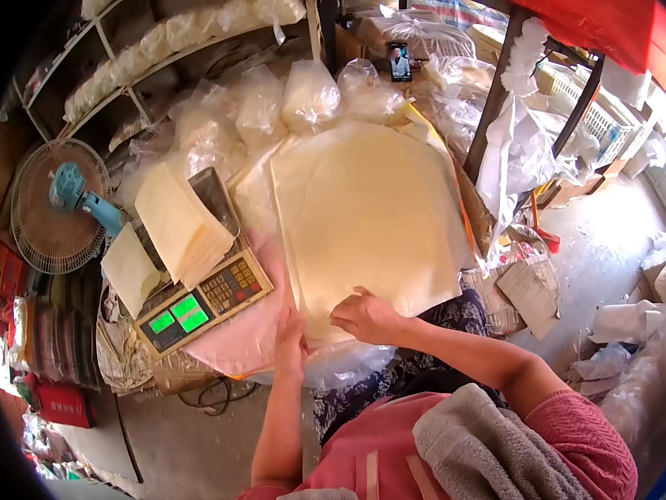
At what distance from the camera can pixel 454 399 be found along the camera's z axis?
0.237 m

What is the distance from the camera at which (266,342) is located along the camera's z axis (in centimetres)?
45.9

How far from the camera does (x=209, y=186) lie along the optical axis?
52.1 centimetres

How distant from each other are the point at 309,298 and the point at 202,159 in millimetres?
460

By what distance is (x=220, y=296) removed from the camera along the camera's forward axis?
1.537 feet

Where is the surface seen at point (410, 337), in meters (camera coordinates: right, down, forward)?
(0.109, 0.126, 0.342)

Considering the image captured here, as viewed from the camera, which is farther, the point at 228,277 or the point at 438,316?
the point at 438,316

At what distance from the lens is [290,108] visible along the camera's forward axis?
0.622 meters

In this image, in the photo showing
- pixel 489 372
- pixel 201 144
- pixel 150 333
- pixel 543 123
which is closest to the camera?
pixel 489 372

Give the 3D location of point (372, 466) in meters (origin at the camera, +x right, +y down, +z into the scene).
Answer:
(0.035, 0.236, 0.204)

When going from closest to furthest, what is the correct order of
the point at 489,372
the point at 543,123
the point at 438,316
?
the point at 489,372, the point at 438,316, the point at 543,123

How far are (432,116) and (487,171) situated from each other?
291 mm

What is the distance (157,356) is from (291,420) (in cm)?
34.5

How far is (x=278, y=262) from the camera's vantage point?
53.5 centimetres

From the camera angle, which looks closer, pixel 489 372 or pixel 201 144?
pixel 489 372

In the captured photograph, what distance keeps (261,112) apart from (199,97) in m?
0.376

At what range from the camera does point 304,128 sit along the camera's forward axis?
656 mm

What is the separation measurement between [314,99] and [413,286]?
52.8cm

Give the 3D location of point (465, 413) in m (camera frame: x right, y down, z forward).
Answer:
(0.137, 0.177, 0.207)

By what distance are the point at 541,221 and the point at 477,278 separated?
864 mm

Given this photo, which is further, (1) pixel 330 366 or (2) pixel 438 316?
(2) pixel 438 316

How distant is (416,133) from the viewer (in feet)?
2.043

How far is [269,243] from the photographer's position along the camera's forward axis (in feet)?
1.849
